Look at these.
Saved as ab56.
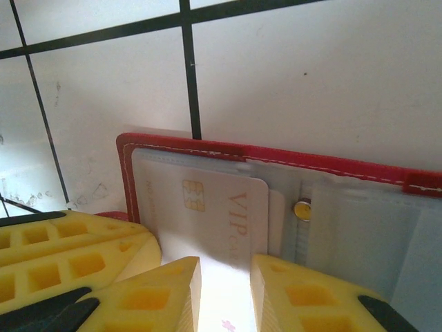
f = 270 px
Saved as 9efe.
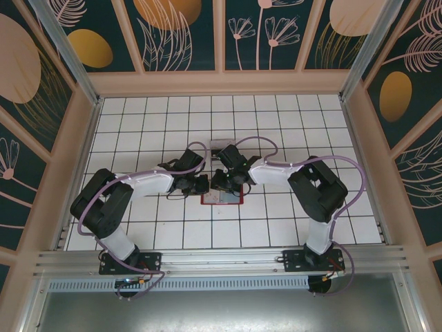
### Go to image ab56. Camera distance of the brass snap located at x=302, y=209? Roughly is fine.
3 inches

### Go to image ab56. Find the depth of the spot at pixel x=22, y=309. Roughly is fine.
3 inches

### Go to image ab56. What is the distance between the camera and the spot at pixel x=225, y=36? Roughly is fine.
3 inches

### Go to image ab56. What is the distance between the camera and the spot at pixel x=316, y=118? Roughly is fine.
3 inches

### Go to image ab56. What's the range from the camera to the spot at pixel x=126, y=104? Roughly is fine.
4 inches

